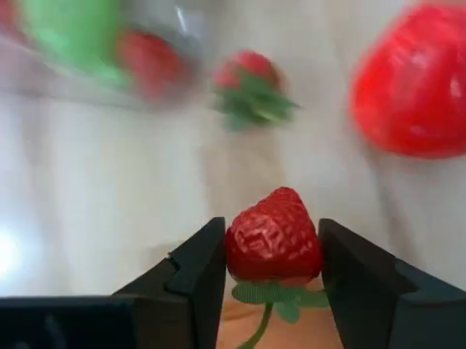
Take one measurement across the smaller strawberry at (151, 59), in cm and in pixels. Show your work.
True size ≈ 2.4 cm
Endpoints: (133, 76), (169, 44)
Size in the image = √((169 - 133)² + (76 - 44)²) = 48 px
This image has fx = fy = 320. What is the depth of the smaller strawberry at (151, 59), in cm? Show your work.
Distance from the camera = focal length · true size / size in the image = 320 · 2.4 / 48 = 16.0 cm
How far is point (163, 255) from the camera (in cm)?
17.4
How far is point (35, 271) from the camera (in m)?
0.187
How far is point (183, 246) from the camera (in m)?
0.081
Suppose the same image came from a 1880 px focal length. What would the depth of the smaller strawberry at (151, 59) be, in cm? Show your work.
Distance from the camera = focal length · true size / size in the image = 1880 · 2.4 / 48 = 94.0 cm
